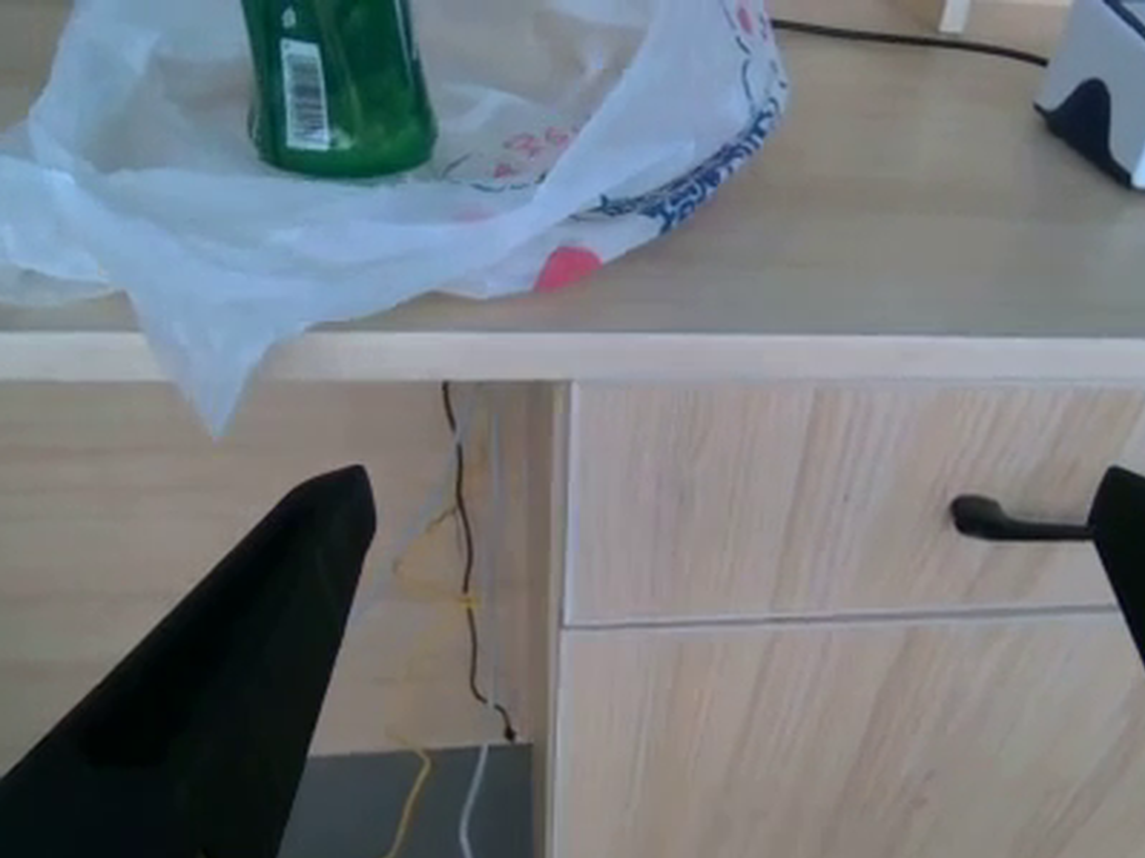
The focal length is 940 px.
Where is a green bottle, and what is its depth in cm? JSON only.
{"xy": [342, 119], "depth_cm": 32.4}
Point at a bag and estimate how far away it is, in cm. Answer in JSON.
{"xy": [233, 262], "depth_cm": 25.4}
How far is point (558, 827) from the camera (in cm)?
51.5
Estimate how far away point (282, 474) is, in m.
0.873
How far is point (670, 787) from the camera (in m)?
0.503
